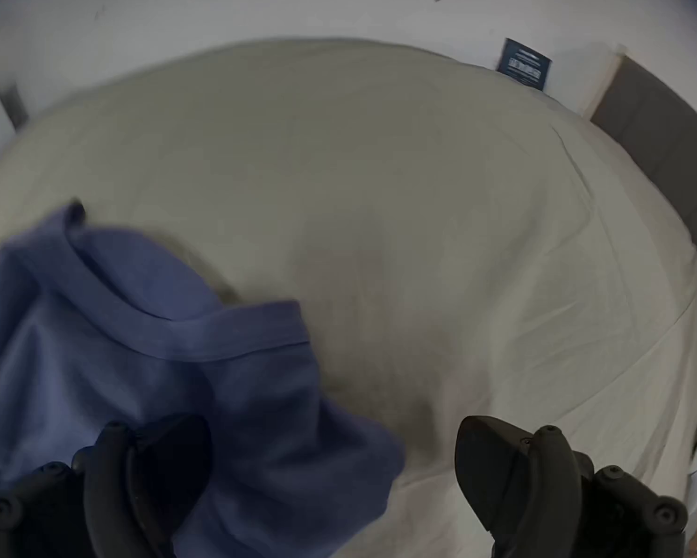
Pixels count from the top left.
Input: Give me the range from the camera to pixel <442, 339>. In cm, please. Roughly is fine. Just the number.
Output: 13
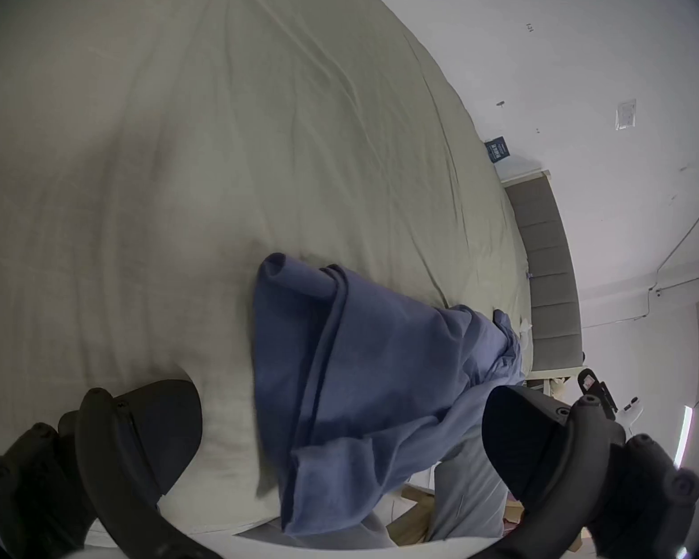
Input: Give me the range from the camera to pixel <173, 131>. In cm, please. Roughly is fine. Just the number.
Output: 9
